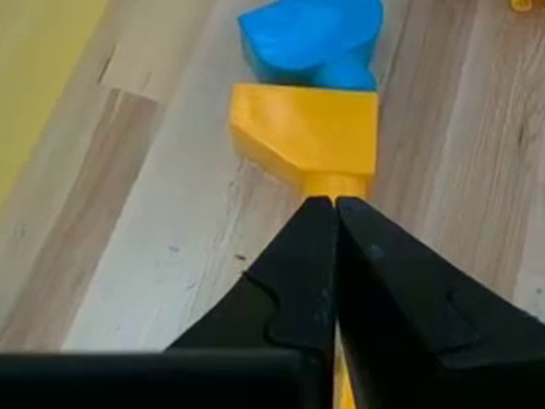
- Reading the picture as a north-up map, is the yellow block at [304, 129] further north than the blue block at [310, 30]?
- No
- Looking from the bottom of the picture upward, is the yellow block at [304, 129] seen later than the blue block at [310, 30]?
- No
